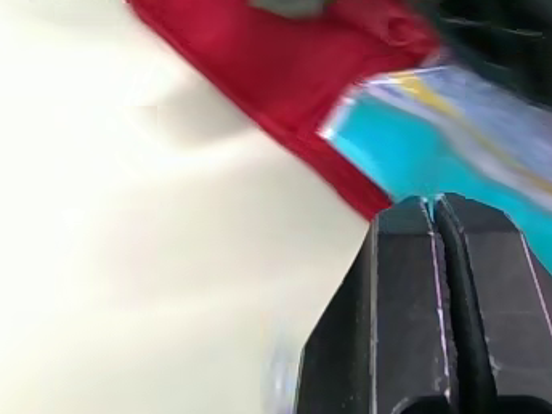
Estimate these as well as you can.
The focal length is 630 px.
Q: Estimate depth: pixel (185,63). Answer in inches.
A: Roughly 5.9 in
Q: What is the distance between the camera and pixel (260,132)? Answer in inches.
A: Roughly 5.6 in
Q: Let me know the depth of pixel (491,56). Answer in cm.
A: Roughly 10.7 cm
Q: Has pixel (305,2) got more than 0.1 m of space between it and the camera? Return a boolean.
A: True
